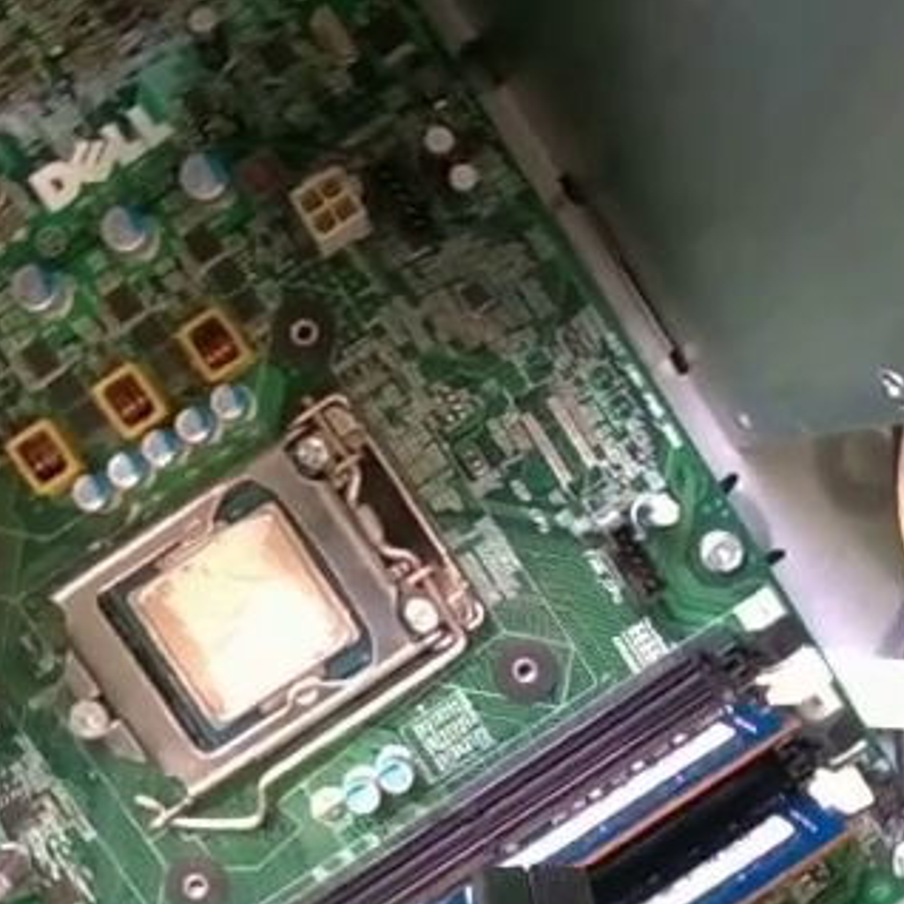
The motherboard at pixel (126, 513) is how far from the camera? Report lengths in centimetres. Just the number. 20.5
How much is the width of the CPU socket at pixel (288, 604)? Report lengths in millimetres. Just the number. 69
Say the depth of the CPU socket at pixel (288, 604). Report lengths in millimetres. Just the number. 205
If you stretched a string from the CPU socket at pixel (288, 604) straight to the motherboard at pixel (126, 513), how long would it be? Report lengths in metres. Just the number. 0.034
